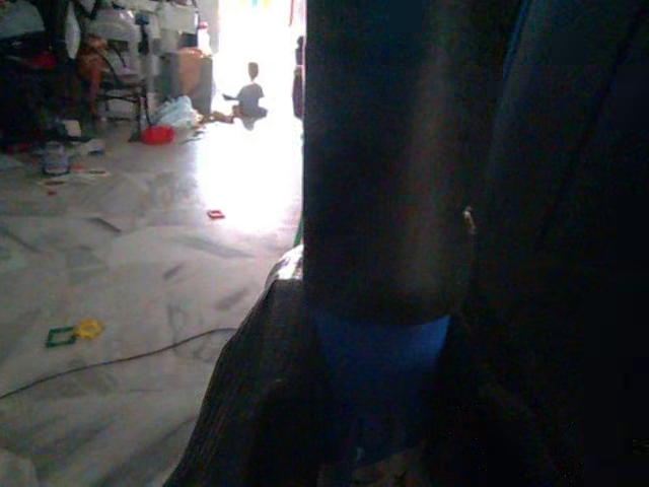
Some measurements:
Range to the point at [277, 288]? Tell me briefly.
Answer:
It's 7.0 cm away.
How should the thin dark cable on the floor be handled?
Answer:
It should be lifted gently without pulling, so that neither the cable nor anything attached to it is strained.
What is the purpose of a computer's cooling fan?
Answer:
A cooling fan moves heat away from the internal components to prevent overheating.
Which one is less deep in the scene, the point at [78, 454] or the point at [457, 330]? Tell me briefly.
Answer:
The closer one is the point at [457, 330].
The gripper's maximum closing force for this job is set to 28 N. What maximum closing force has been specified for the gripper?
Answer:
The specified maximum is 28 N.
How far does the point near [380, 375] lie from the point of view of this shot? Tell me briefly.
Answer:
6.3 cm or so.
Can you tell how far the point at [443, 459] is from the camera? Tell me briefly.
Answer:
Roughly 6.4 cm from the viewpoint.
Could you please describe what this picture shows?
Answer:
The picture shows a dim, cluttered room with a pale marble-patterned floor, a few small colourful items and a cable lying on it, a large dark object in the foreground, and a small figure seated near a bright doorway.
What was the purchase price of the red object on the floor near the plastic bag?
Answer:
The price cannot be determined from the photo.
